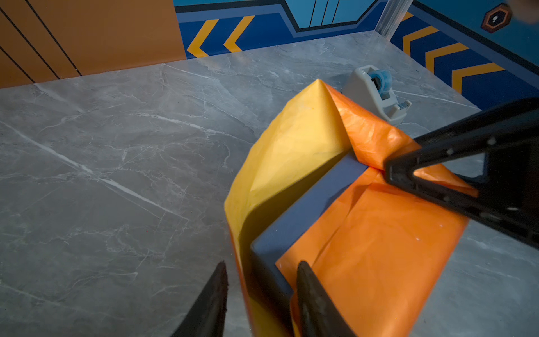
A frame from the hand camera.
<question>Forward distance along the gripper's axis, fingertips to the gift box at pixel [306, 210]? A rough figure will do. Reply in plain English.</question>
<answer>Only counting the approach direction, the gift box at pixel [306, 210] is forward of the fingertip plane by 3 centimeters.</answer>
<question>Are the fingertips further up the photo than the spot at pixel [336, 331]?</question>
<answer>Yes.</answer>
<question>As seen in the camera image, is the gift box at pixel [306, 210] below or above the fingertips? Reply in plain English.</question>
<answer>The gift box at pixel [306, 210] appears above the fingertips in the camera image.</answer>
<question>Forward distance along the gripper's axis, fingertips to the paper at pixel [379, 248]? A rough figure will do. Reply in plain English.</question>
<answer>Only counting the approach direction, the paper at pixel [379, 248] is forward of the fingertip plane by 1 centimeter.</answer>
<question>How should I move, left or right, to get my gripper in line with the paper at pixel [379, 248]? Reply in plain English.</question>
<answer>Measured against the claw, the paper at pixel [379, 248] lies right.</answer>
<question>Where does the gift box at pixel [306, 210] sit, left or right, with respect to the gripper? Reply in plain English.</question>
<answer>To reach the gift box at pixel [306, 210], the hand has to go right.</answer>
